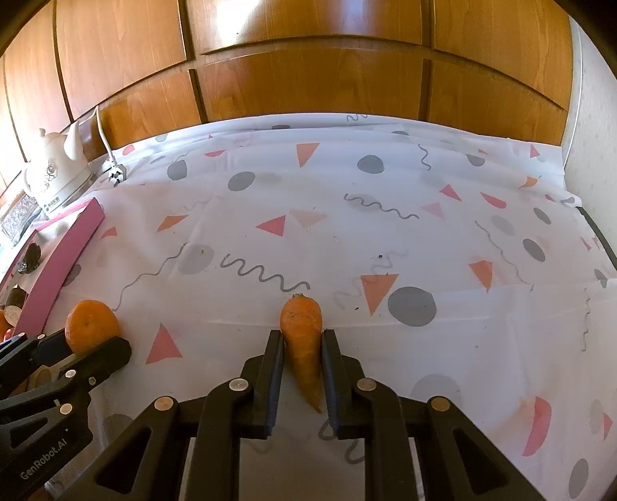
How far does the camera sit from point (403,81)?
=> Its depth is about 30.6 cm.
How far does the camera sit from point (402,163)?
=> Its depth is about 24.6 cm.
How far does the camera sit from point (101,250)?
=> Its depth is about 18.2 cm.
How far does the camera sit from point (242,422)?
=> Its depth is about 5.9 cm.
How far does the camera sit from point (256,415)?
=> Its depth is about 6.2 cm.
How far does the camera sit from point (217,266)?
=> Its depth is about 16.3 cm.
